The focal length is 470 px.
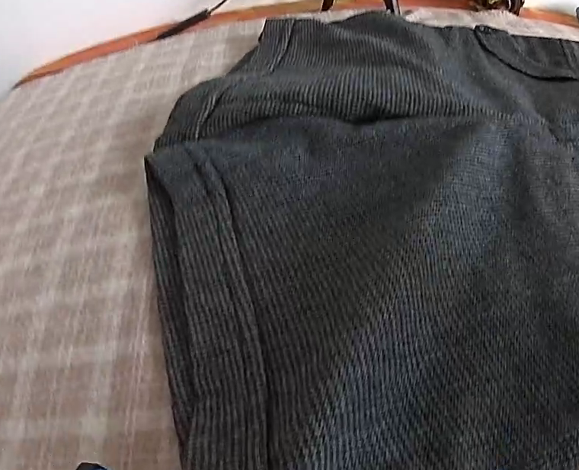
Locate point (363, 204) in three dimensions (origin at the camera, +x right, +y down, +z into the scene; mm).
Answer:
(38, -16, 243)

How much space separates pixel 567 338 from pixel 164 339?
0.178 m

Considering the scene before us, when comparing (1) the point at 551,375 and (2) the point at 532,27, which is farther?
(2) the point at 532,27

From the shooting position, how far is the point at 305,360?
0.174m

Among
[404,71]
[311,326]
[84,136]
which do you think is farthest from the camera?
[84,136]

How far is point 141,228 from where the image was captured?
267 mm

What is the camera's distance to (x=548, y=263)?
20.1cm

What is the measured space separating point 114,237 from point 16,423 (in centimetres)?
12.2

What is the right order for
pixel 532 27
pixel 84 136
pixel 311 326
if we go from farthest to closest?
pixel 532 27 → pixel 84 136 → pixel 311 326

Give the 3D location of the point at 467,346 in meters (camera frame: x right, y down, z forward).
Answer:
(0.071, 0.043, 0.174)

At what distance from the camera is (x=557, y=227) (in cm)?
21.7

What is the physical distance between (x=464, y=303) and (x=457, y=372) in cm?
3.3

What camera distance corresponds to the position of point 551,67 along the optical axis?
1.217 feet

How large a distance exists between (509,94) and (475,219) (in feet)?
0.493

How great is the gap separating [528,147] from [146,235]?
0.231m

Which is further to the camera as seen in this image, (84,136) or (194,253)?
(84,136)

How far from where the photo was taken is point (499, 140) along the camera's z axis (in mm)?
257

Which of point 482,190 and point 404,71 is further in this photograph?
point 404,71

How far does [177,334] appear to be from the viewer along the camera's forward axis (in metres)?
0.204

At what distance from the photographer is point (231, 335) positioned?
0.193 m

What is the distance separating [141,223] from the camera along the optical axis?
271 millimetres

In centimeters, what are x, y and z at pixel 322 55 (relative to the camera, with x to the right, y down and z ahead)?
(2.6, -15.2, 37.4)

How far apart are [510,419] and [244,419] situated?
100mm
